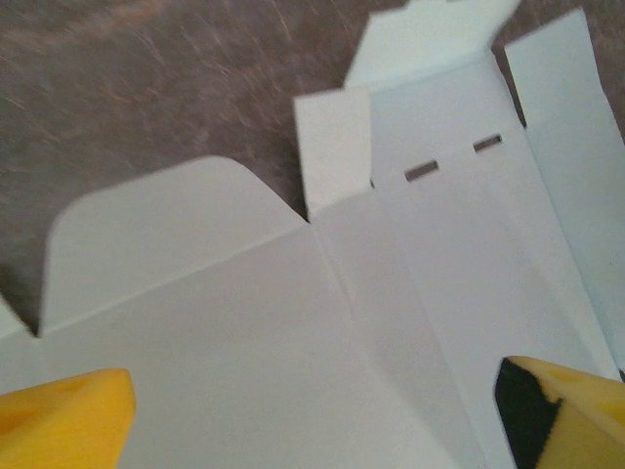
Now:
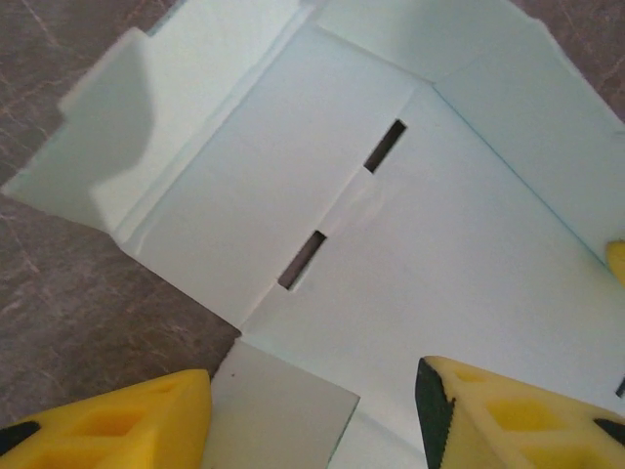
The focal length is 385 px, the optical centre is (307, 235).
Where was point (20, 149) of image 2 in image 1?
[260, 89]
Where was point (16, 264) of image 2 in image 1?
[242, 150]
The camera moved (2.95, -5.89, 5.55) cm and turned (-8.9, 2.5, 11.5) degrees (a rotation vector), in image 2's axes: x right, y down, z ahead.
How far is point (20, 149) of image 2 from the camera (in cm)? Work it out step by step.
Match in image 1: (260, 89)
Lens distortion: small
Without the rotation = (260, 89) rotated by (8.9, -2.5, -11.5) degrees = (202, 30)
Parallax in x = 202 - 20 = 182 px
Pixels from centre = 202 - 307 = -105 px
Depth = (focal length · move right - pixels from centre · move ahead) / parallax = (385 · 2.95 - (-105) · 5.55) / 182 = (1135.75 - (-582.75)) / 182 = 1718.5 / 182 = 9.4 cm
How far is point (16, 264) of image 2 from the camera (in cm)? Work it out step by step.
Match in image 1: (242, 150)
Lens distortion: small
Without the rotation = (242, 150) rotated by (8.9, -2.5, -11.5) degrees = (198, 101)
Parallax in x = 198 - 16 = 182 px
Pixels from centre = 198 - 307 = -109 px
Depth = (focal length · move right - pixels from centre · move ahead) / parallax = (385 · 2.95 - (-109) · 5.55) / 182 = (1135.75 - (-604.95)) / 182 = 1740.7 / 182 = 9.6 cm
